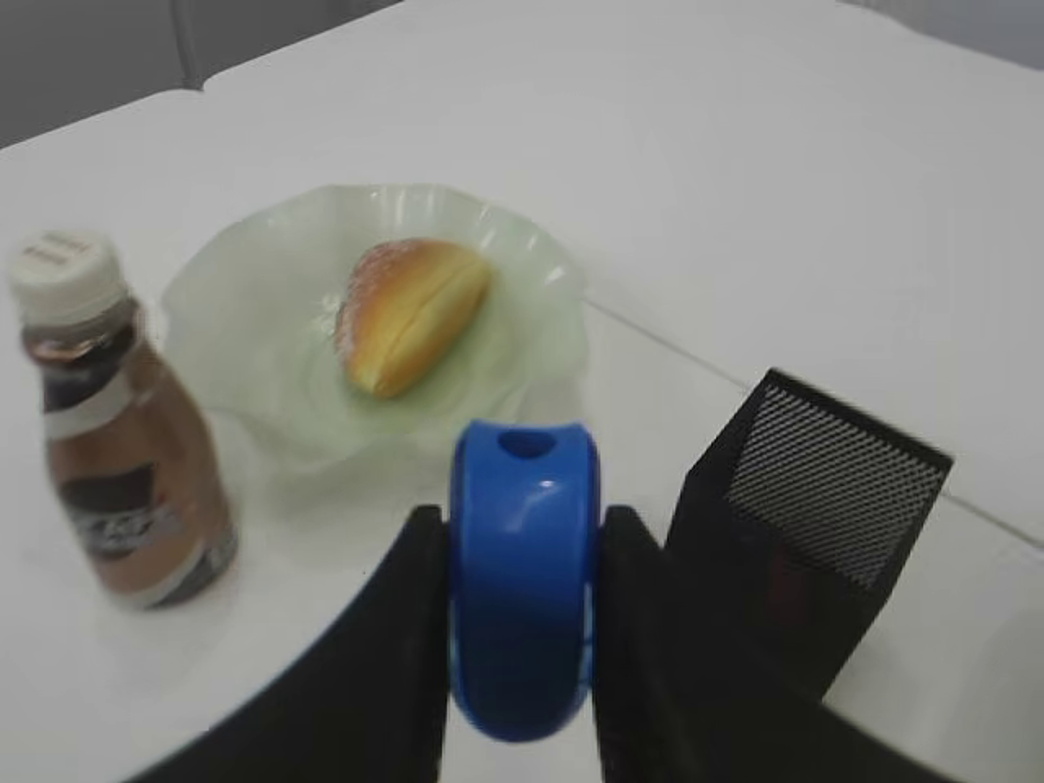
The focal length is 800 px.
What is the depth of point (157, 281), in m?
0.510
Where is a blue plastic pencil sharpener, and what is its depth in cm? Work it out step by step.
Location: (522, 573)
Edge pixels: (524, 426), (524, 743)
Span in pixels = 743 - 426 = 317 px
Physical span ~ 4.3 cm
Depth = focal length * physical span / span in pixels = 800 * 4.3 / 317 = 10.9 cm
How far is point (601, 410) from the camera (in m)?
0.445
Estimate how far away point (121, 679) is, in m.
0.324
